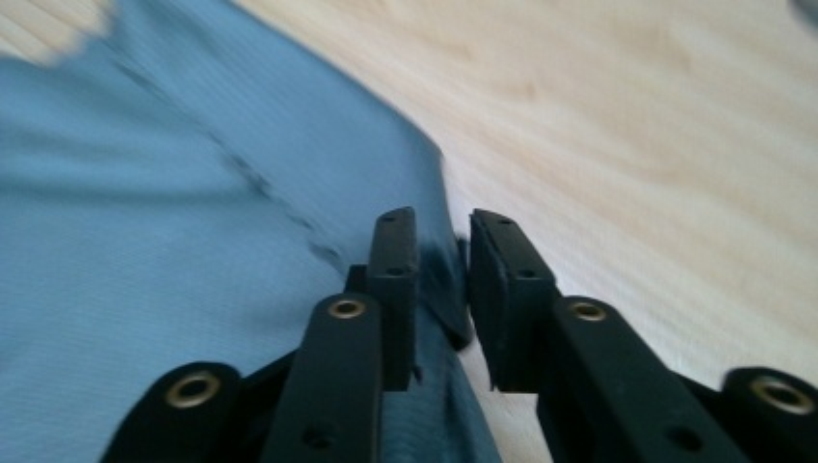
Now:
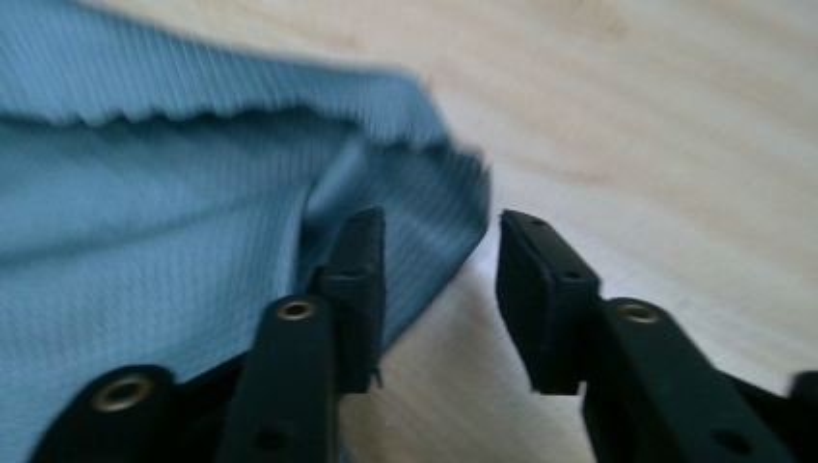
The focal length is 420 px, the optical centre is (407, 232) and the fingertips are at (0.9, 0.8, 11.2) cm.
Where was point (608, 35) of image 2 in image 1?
[678, 66]
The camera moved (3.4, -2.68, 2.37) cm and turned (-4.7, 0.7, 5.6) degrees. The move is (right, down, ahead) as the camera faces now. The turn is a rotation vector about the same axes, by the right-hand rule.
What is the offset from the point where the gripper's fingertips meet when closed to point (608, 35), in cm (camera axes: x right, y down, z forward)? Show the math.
In image 1: (678, 66)
Lens distortion: small
Corrected for the turn = (678, 66) rotated by (4.7, -0.7, -5.6) degrees = (662, 0)
Shift in x = 662 - 608 = 54 px
Pixels from centre = 662 - 407 = 255 px
Depth = (focal length * move right - pixels from centre * move ahead) / shift = (420 * 3.4 - 255 * 2.37) / 54 = (1428 - 604.35) / 54 = 823.65 / 54 = 15.3 cm
Right of the camera = (x - centre x) * depth / focal length = (608 - 407) * 15.3 / 420 = 7.3 cm
Down from the camera = (y - centre y) * depth / focal length = (35 - 232) * 15.3 / 420 = -7.2 cm
From the fingertips = (right, down, depth) - fingertips = (7.3, -7.2, 15.3) - (0.9, 0.8, 11.2) = (6.4, -8.0, 4.1) cm
Between the fingers? no
